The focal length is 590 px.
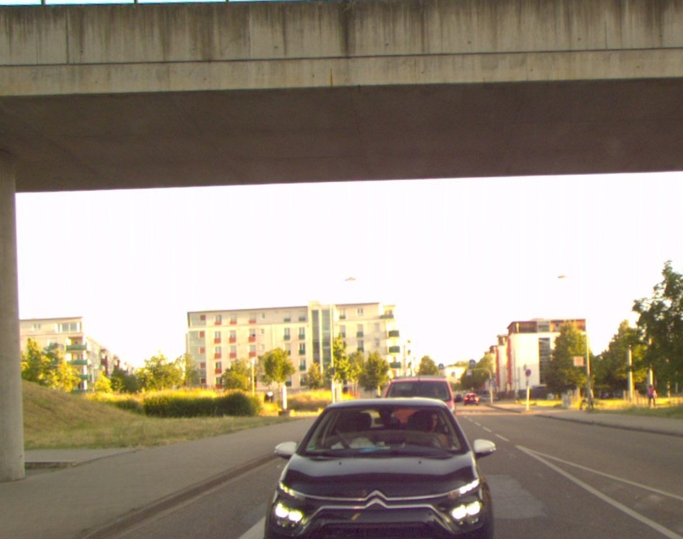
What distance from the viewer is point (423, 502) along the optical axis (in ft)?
12.4

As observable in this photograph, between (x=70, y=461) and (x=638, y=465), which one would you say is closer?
(x=638, y=465)

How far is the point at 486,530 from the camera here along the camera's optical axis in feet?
12.0

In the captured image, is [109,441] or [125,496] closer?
[125,496]

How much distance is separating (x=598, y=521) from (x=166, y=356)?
72788mm

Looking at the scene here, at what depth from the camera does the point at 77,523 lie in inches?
284

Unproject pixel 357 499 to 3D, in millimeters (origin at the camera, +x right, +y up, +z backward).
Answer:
(123, -1590, -3891)

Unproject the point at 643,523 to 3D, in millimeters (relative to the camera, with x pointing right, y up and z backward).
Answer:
(3578, -2933, -6029)

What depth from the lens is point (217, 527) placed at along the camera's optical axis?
23.2 ft

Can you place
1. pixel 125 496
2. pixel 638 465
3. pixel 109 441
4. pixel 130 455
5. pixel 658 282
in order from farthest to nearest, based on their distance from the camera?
pixel 658 282 → pixel 109 441 → pixel 130 455 → pixel 638 465 → pixel 125 496

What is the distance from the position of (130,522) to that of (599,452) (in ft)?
35.9

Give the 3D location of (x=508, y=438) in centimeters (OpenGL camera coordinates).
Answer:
(553, -543, -1797)

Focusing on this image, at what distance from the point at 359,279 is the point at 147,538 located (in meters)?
31.5

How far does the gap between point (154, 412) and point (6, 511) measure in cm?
3053

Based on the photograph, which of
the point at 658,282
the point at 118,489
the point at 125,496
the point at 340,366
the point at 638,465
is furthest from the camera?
the point at 340,366

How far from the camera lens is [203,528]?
702cm

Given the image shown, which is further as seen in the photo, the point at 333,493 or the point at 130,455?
the point at 130,455

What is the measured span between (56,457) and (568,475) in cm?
1180

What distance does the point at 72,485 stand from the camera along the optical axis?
401 inches

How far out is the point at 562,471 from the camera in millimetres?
10306

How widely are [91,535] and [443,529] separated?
15.5 feet

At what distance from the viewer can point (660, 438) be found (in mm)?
16556

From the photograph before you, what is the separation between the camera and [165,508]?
790 centimetres
